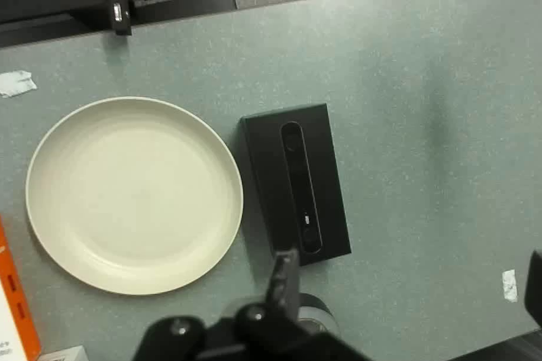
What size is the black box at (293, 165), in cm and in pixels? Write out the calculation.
Real size ≈ 19.9 cm
Endpoints: (283, 109), (311, 263)
Apparent size = sqrt((311 - 283)^2 + (263 - 109)^2) = 157 px
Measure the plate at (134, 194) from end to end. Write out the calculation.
Real size ≈ 25.2 cm
Endpoints: (134, 97), (134, 294)
Apparent size = 294 - 97 = 197 px
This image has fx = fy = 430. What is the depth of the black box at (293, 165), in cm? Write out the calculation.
Depth = focal length * real size / apparent size = 430 * 19.9 / 157 = 54.5 cm
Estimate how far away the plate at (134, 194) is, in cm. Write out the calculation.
Depth = focal length * real size / apparent size = 430 * 25.2 / 197 = 55.0 cm
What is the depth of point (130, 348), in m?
0.614
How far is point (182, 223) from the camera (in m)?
0.588
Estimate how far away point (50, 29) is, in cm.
51.2
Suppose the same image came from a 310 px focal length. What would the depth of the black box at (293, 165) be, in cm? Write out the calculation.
Depth = focal length * real size / apparent size = 310 * 19.9 / 157 = 39.3 cm
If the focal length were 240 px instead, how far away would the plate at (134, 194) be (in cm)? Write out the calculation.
Depth = focal length * real size / apparent size = 240 * 25.2 / 197 = 30.7 cm
